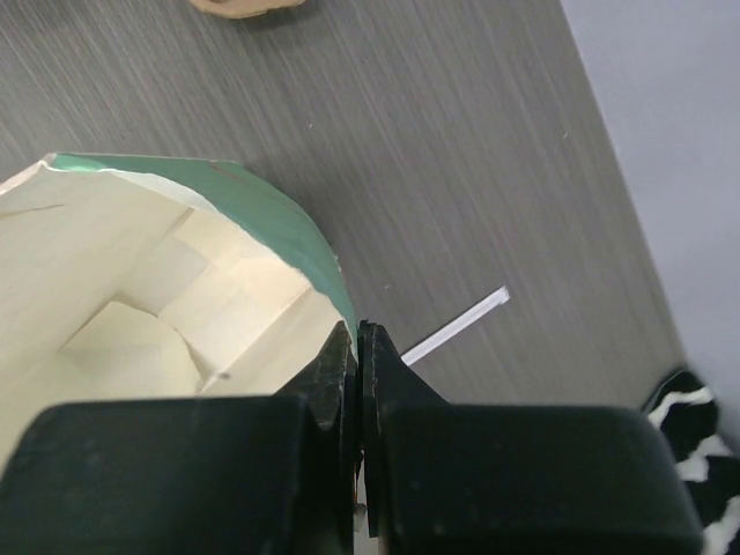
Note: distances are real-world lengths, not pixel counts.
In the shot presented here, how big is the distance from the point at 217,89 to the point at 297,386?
0.34 m

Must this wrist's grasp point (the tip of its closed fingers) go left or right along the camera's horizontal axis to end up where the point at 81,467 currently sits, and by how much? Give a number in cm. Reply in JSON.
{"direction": "left", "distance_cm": 1.8}

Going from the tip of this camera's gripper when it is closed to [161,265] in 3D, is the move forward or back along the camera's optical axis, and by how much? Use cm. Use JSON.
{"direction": "forward", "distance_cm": 19.5}

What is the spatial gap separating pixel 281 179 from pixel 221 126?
0.209 feet

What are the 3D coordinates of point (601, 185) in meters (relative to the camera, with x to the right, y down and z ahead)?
(0.229, -0.091, 0.447)

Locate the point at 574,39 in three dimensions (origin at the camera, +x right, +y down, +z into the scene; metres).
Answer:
(0.192, -0.225, 0.425)

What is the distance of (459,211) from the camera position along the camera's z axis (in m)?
0.42

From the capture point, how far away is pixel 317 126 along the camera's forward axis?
384 mm

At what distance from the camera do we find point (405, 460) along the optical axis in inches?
1.30

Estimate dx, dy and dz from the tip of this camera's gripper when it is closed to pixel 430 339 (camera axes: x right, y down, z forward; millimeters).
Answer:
(58, 41, 277)

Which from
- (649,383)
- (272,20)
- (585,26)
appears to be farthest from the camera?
(649,383)

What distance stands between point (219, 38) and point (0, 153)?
0.19m

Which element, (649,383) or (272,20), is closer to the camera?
(272,20)

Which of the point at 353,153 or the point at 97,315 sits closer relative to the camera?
the point at 97,315

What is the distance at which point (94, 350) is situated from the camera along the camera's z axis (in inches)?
13.12

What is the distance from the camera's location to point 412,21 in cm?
39.1

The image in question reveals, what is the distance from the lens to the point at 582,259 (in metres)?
0.45

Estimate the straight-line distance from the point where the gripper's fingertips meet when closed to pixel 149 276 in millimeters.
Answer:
258

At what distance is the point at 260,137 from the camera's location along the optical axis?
0.38m

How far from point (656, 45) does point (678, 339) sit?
0.30 metres

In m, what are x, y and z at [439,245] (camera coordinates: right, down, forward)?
(0.063, -0.029, 0.419)

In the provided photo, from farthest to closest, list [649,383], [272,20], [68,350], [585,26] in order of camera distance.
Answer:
[649,383]
[585,26]
[272,20]
[68,350]

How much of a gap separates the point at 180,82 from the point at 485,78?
0.26 meters

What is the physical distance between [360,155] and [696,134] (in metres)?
0.27

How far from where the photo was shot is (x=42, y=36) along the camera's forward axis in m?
0.34

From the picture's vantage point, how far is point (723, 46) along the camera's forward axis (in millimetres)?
315

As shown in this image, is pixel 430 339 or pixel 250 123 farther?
pixel 430 339
